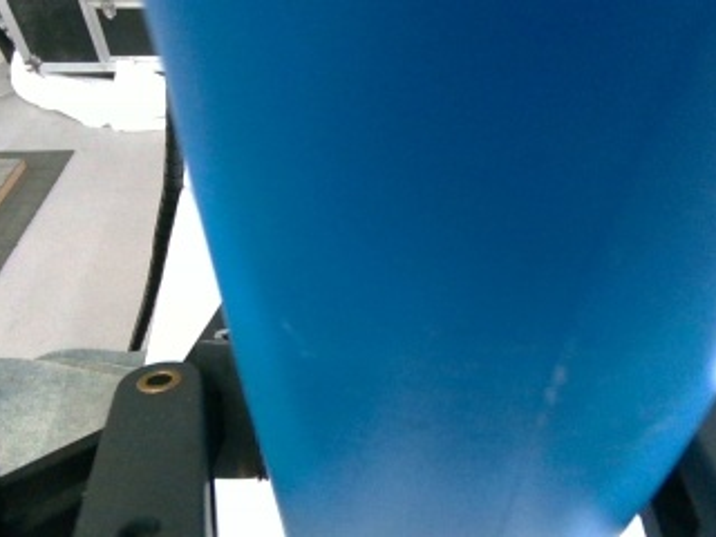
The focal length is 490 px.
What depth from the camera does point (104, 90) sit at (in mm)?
1474

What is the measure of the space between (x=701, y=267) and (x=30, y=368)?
1.235ft

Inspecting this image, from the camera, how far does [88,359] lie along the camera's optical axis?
0.332 metres

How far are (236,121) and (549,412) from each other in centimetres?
4.4

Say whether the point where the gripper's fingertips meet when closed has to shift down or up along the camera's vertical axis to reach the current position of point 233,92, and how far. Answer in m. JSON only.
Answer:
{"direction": "up", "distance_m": 0.020}

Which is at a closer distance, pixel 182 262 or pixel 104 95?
pixel 182 262

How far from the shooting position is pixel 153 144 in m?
1.458

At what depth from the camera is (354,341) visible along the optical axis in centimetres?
4.9

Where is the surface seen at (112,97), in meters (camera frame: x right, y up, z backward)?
(-0.749, 0.523, -1.476)

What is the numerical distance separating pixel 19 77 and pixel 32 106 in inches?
4.37

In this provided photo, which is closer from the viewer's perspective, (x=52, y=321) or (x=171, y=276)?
(x=171, y=276)

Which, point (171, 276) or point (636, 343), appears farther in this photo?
point (171, 276)

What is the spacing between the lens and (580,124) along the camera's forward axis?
0.035 m

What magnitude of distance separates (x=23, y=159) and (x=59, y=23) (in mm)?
401

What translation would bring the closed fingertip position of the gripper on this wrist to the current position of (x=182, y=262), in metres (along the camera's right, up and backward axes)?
(-0.101, 0.009, -0.142)

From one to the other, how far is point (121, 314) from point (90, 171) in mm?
570

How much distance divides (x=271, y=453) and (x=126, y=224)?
1.272 meters

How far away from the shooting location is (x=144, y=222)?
47.51 inches

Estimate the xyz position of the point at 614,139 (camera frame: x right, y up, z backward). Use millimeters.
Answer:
(19, 9, -36)

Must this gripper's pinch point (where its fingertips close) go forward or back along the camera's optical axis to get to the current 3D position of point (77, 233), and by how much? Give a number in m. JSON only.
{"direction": "forward", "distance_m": 1.063}

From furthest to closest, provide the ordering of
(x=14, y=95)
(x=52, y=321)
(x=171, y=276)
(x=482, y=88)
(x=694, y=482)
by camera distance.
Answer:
(x=14, y=95), (x=52, y=321), (x=171, y=276), (x=694, y=482), (x=482, y=88)

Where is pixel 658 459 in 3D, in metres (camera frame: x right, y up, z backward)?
(0.038, -0.024, -0.062)

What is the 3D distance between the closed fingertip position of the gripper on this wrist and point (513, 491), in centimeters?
5.6

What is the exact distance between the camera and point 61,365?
1.061 ft

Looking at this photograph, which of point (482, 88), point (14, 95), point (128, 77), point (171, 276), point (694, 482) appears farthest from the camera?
point (14, 95)

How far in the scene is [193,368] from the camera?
80mm

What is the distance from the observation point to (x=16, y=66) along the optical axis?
1.496m
